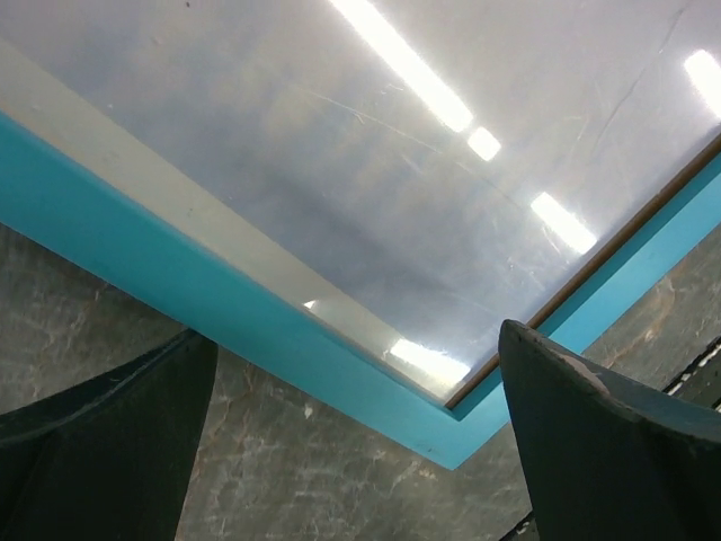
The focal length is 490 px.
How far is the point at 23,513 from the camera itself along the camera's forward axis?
6.4cm

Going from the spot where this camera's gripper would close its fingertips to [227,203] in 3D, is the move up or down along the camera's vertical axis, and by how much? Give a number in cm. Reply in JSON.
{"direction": "up", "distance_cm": 3.7}

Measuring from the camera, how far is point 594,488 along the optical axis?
0.288 ft

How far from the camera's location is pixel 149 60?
0.11 m

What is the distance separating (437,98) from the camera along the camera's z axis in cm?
13.4

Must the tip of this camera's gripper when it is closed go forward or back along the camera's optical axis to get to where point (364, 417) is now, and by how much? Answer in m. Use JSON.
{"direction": "forward", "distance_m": 0.026}

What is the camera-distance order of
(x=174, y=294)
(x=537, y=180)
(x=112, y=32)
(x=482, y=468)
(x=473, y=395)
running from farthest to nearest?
(x=482, y=468) → (x=473, y=395) → (x=537, y=180) → (x=174, y=294) → (x=112, y=32)

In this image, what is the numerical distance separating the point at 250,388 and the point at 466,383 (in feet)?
0.27

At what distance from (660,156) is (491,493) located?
17.7 centimetres

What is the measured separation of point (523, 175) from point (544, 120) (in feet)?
0.06

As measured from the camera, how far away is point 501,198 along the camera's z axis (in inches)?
6.12

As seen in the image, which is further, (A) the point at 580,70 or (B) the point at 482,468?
(B) the point at 482,468

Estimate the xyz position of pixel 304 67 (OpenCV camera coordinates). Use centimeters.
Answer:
(-1.4, -5.0, 12.0)

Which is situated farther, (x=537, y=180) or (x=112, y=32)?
(x=537, y=180)

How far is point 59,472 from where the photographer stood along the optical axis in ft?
0.23

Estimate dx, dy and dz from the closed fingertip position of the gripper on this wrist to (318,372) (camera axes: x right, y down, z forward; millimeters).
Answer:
(-13, 15, 12)

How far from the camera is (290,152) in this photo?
13.0 cm

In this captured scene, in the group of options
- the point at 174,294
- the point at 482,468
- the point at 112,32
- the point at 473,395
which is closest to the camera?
the point at 112,32

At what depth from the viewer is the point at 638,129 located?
159 millimetres

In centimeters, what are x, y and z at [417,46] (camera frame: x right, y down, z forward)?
(1.5, -5.8, 12.6)

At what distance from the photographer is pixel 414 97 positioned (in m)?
0.13

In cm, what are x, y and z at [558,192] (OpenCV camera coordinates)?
(6.6, -2.6, 16.1)

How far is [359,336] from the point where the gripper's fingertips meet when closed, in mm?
17

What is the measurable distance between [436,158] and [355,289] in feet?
0.15

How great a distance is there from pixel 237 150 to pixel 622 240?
14.2cm

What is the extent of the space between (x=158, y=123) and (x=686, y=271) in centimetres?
21.8

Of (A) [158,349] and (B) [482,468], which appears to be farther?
(B) [482,468]
